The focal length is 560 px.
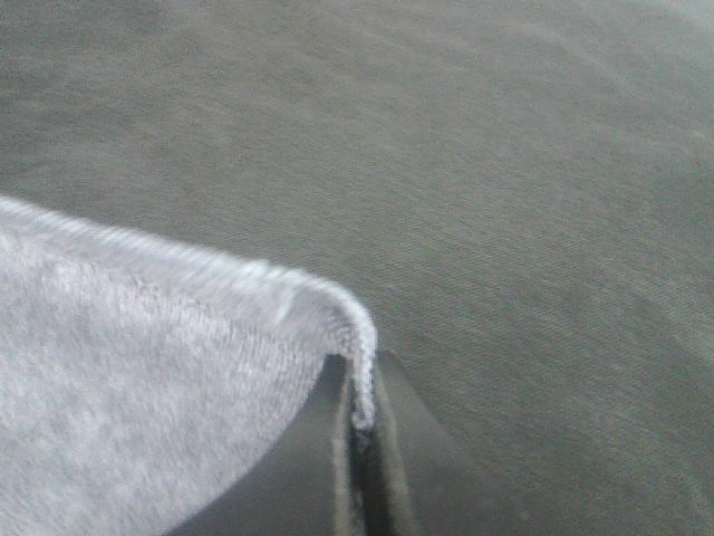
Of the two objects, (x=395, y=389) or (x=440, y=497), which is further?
(x=395, y=389)

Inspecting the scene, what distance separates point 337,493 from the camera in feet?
0.226

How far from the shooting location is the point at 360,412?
104mm

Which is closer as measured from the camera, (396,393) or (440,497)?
(440,497)

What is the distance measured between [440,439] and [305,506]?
2.5 centimetres

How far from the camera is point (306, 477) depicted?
0.072 m

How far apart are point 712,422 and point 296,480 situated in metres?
0.222

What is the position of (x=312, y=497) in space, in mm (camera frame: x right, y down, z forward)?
(-5, 30, 68)

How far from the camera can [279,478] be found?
0.072m

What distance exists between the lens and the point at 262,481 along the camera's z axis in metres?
0.072

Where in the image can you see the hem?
(355, 347)

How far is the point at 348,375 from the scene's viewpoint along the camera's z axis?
0.103 metres

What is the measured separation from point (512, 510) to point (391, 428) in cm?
2.5

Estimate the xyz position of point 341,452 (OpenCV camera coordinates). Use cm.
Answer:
(-0.2, 2.9, 8.0)

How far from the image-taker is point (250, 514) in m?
0.064

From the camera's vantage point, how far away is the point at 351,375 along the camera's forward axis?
0.340 ft

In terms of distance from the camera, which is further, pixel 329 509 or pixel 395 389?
pixel 395 389
